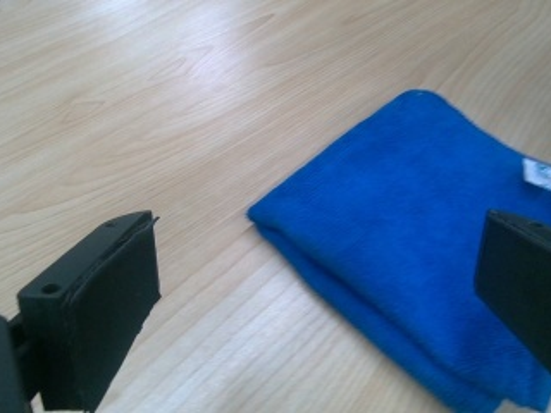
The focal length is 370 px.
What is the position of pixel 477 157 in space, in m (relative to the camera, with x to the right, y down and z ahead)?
(0.126, -0.031, 0.232)

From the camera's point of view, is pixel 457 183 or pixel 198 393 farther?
pixel 457 183

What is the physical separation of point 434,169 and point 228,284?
141 mm

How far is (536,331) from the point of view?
7.8 centimetres

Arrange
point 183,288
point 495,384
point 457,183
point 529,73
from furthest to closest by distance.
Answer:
1. point 529,73
2. point 457,183
3. point 183,288
4. point 495,384

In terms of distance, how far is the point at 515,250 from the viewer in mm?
83

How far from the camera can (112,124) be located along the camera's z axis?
0.255 m

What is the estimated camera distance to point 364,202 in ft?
0.672

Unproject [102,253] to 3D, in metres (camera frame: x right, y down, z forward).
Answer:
(-0.034, 0.009, 0.073)

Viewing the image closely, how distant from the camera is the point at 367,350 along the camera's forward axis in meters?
0.178

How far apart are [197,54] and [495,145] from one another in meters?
0.229

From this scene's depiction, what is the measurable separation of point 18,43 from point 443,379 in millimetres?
381

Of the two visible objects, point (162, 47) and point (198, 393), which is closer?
point (198, 393)

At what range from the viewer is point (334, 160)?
8.45 inches

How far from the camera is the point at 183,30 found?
320 mm

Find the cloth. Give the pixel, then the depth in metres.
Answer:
(434, 258), 0.193 metres

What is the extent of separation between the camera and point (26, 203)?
8.61 inches

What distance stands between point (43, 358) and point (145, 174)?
7.17 inches
